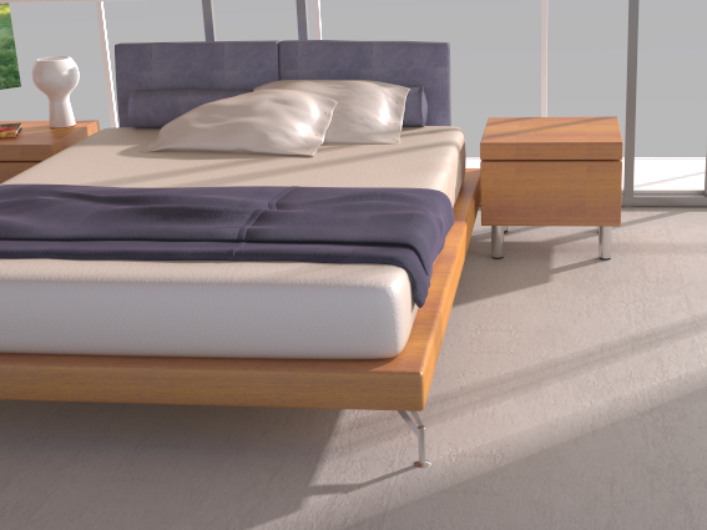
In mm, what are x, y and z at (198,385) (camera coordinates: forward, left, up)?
(3387, 466, -366)

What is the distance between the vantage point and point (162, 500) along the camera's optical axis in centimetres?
325

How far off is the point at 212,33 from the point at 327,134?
126 centimetres

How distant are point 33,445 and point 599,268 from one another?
2.55 meters

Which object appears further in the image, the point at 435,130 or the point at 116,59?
the point at 116,59

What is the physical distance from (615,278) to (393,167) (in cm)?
111

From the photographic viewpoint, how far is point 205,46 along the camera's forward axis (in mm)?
5500

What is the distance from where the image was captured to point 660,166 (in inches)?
247

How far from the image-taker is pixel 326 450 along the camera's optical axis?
3469mm

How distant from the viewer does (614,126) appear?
200 inches

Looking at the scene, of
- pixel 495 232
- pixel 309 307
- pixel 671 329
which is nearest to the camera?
pixel 309 307

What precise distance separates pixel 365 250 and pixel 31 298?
3.38ft

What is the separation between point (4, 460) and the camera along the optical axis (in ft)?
11.6

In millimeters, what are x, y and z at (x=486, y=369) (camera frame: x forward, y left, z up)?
(3965, -481, -377)

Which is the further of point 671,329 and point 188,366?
point 671,329

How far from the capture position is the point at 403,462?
3.37 m

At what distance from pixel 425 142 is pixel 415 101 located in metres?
0.34

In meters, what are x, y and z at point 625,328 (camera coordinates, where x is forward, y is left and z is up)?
(4.25, -1.06, -0.25)

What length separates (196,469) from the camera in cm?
341

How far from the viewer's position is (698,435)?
3408 millimetres

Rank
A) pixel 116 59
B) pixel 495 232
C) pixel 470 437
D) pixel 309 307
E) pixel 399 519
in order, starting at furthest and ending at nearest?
pixel 116 59, pixel 495 232, pixel 470 437, pixel 309 307, pixel 399 519

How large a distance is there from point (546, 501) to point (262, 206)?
149 centimetres

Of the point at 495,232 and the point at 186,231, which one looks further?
the point at 495,232
